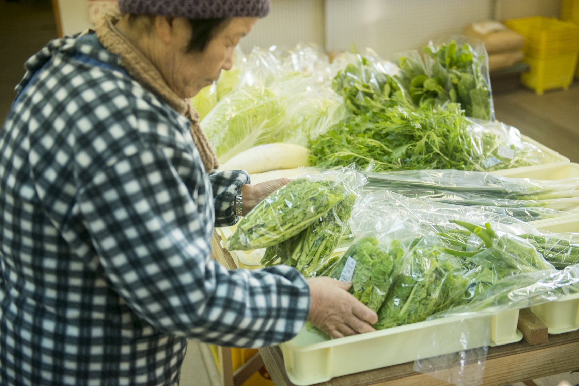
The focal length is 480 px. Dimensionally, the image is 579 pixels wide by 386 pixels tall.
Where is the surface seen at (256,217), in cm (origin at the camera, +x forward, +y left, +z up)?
(119, 8, -6)

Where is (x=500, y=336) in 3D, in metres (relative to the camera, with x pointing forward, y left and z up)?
(1.11, -0.49, -0.34)

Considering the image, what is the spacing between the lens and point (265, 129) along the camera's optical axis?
2.38m

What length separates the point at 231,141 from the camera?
2295 millimetres

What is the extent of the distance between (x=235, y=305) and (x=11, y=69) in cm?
785

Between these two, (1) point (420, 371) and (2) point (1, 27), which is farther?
(2) point (1, 27)

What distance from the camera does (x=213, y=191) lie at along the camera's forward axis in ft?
4.28

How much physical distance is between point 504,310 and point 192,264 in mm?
709

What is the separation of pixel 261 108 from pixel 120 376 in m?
1.63

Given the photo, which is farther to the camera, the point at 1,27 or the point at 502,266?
the point at 1,27

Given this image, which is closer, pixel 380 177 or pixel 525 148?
pixel 380 177

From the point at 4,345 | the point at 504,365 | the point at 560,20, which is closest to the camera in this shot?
the point at 4,345

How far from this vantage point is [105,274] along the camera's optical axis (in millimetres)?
825

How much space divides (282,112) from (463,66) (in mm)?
909

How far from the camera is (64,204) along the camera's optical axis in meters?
0.76

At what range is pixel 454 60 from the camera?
2332 millimetres

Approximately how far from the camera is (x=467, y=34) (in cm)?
486

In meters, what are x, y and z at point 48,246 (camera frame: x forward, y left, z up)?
(0.81, 0.41, -0.09)

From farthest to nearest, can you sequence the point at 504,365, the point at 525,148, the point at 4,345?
the point at 525,148 → the point at 504,365 → the point at 4,345

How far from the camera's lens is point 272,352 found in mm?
1164

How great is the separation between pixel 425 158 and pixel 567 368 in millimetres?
879

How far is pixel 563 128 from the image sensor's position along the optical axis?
147 inches

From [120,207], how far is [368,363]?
0.65m
